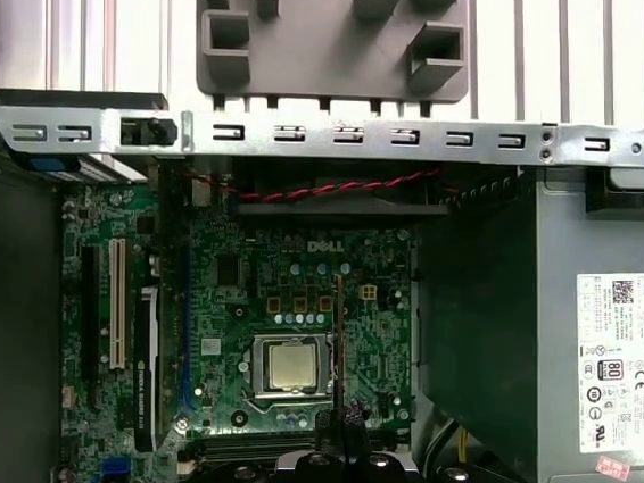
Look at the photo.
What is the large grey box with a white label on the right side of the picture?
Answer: It is the computer's power supply.
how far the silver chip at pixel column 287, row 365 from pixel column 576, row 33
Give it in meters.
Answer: 0.353 m.
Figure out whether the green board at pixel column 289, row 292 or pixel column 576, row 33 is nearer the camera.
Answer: The green board at pixel column 289, row 292.
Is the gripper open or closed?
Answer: It looks closed.
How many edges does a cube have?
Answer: Twelve.
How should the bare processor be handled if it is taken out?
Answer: Hold it by its edges.
